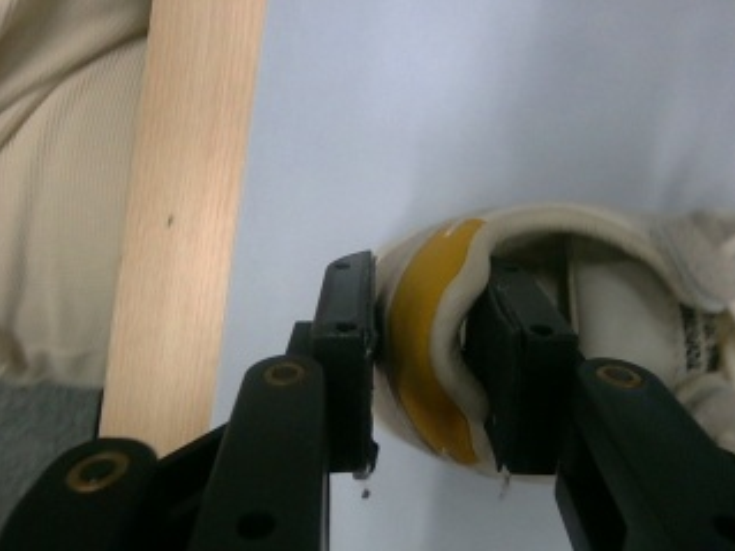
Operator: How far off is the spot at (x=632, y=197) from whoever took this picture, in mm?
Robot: The depth is 160 millimeters.
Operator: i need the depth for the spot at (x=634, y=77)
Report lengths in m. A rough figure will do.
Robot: The spot at (x=634, y=77) sits about 0.16 meters away.
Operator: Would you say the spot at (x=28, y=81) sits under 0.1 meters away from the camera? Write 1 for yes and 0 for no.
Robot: 0
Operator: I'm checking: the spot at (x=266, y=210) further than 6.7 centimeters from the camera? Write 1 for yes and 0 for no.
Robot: 1
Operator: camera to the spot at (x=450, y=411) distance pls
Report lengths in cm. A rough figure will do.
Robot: 9 centimeters.
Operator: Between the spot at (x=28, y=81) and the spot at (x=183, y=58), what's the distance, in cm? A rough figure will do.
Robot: Somewhere around 10 centimeters.
